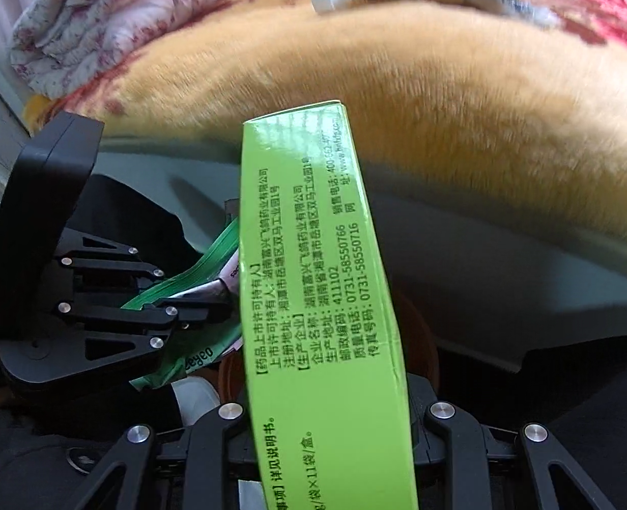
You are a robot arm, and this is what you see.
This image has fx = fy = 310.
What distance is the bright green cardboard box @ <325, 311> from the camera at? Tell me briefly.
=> 0.075m, roughly.
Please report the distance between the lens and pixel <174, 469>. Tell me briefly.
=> Somewhere near 0.065m.
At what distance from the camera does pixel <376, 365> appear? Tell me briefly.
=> 0.068m from the camera.
